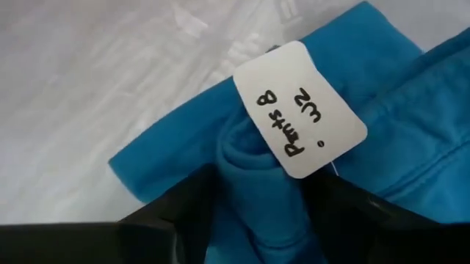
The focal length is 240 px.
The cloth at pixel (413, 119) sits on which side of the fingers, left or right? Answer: right
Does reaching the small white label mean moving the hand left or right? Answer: right
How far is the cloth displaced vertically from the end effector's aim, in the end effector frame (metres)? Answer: 0.026m up
